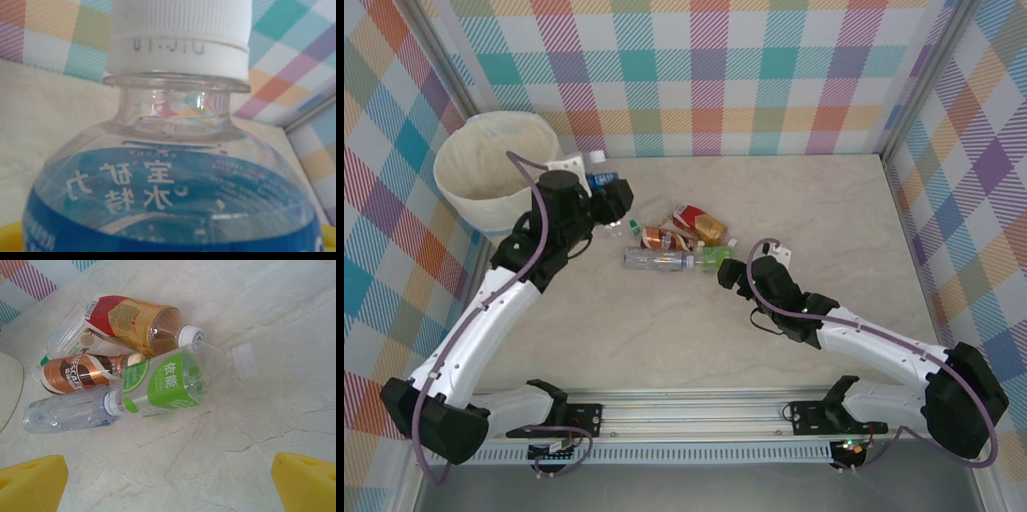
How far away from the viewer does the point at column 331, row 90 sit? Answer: 0.766 meters
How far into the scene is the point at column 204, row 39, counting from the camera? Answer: 0.079 meters
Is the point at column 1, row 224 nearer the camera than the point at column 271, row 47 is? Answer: yes
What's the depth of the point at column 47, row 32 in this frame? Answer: 0.464 meters
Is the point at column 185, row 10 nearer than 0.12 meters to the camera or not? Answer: yes
